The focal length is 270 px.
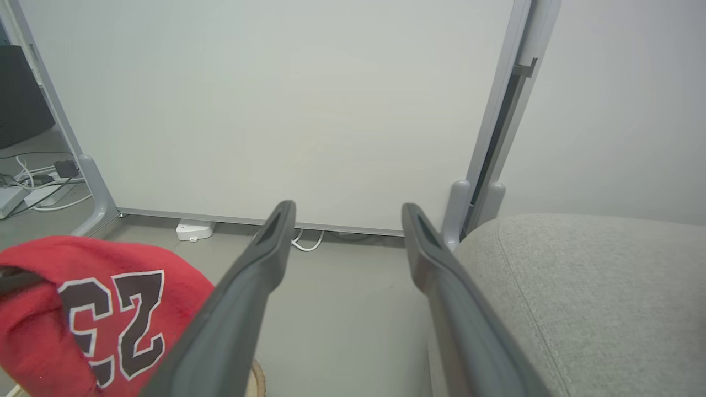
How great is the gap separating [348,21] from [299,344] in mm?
615

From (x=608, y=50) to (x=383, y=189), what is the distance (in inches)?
19.41

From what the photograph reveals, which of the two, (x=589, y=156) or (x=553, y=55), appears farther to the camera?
(x=589, y=156)

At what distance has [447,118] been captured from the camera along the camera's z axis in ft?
1.798

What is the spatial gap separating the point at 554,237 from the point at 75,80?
3.073 feet

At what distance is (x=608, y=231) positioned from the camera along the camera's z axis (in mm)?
290

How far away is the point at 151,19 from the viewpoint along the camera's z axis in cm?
49.5

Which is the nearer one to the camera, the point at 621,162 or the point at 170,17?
the point at 170,17

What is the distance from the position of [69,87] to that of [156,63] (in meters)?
0.249

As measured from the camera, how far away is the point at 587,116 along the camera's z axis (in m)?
0.516

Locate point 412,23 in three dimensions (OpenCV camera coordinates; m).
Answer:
(0.107, -0.300, 0.466)

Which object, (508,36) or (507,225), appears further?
(508,36)

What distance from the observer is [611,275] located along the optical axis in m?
0.231

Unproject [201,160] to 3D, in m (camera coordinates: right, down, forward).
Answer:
(-0.365, -0.085, 0.651)

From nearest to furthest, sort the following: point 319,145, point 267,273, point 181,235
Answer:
point 267,273, point 319,145, point 181,235

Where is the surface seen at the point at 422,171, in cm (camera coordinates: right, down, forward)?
(16.2, -5.5, 61.5)

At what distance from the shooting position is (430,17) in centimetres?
46.0

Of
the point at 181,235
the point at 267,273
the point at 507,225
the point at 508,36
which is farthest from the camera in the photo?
the point at 181,235

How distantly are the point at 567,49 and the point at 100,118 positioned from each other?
994 mm

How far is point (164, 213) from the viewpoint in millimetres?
755

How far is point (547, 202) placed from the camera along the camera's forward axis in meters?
0.627

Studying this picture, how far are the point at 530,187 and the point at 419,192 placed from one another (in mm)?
252

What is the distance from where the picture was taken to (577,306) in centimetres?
21.5
